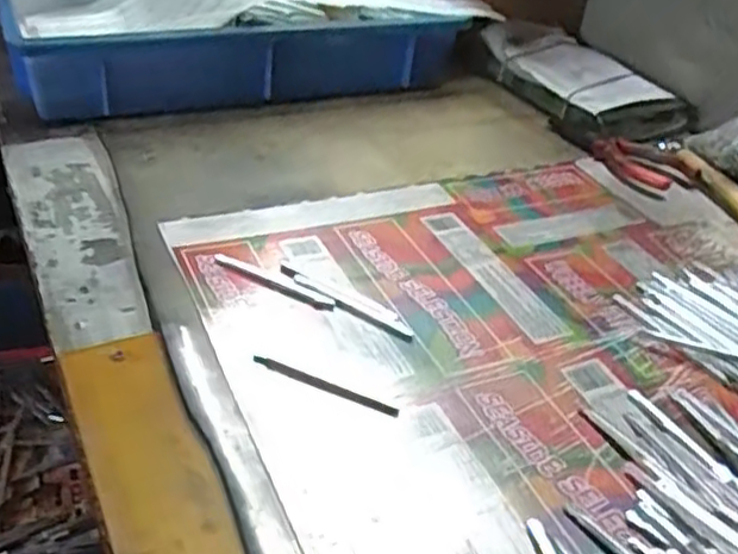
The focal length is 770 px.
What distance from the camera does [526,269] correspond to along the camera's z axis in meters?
0.553

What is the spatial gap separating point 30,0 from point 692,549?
2.683 feet

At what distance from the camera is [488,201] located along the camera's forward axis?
2.045 ft

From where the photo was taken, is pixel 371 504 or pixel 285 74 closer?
pixel 371 504

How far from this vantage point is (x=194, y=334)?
0.458m

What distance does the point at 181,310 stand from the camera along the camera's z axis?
47.3cm

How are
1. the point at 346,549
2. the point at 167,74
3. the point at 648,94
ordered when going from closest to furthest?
the point at 346,549, the point at 167,74, the point at 648,94

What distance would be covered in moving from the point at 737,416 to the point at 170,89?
20.07 inches

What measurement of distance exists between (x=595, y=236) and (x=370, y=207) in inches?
6.76

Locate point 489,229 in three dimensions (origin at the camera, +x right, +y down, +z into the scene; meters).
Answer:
(0.091, -0.036, 0.591)

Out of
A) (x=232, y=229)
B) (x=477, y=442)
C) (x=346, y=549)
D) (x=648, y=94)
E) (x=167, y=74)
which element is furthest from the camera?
(x=648, y=94)

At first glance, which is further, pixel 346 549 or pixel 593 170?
pixel 593 170

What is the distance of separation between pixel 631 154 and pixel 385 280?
29.8 cm

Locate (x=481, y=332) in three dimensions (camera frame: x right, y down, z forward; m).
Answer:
(0.070, 0.035, 0.488)

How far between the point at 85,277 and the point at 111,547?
8.18 inches

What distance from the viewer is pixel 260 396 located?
428 millimetres

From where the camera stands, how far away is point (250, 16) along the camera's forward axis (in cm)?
66.5

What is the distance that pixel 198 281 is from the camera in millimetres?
504

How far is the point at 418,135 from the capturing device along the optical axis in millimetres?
719

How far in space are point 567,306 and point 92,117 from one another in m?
0.445

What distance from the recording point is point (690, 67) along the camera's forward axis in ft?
2.585

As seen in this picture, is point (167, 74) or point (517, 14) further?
point (517, 14)

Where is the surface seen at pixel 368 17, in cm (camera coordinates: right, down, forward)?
(-0.1, -23.8, 71.9)
